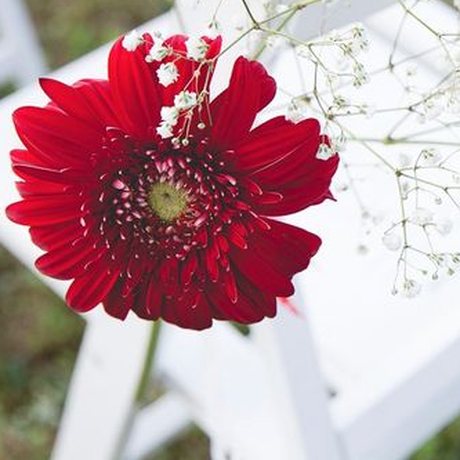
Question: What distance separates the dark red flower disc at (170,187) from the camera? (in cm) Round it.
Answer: 57

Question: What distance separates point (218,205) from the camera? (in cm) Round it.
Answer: 57

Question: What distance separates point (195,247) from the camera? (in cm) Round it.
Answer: 57

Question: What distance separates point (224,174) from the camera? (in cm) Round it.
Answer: 57

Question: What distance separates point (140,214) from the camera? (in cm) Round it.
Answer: 57

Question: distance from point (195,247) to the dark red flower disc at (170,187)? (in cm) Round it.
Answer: 2

